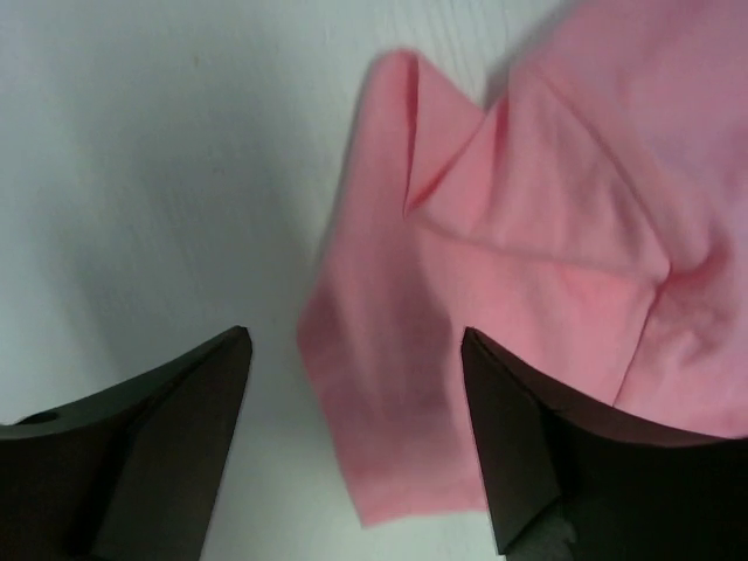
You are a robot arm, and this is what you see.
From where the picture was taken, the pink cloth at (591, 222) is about one hundred forty-eight millimetres away.
